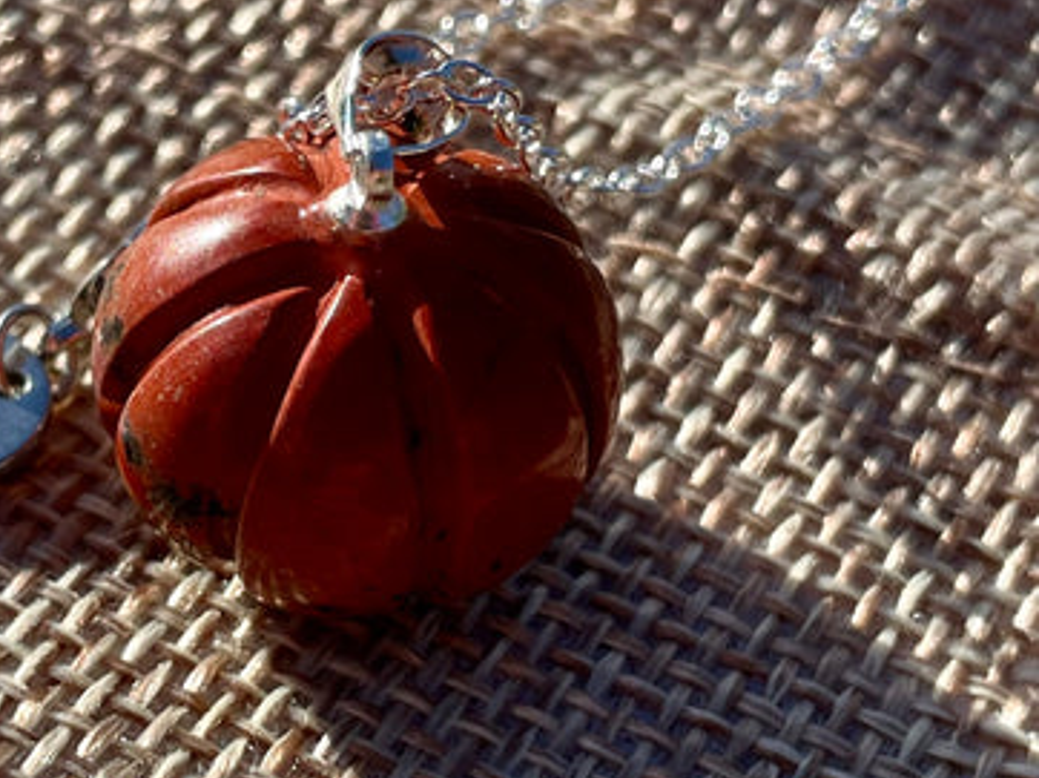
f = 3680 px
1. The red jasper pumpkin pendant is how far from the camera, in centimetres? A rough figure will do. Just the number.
13
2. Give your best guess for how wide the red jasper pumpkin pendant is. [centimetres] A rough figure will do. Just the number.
2
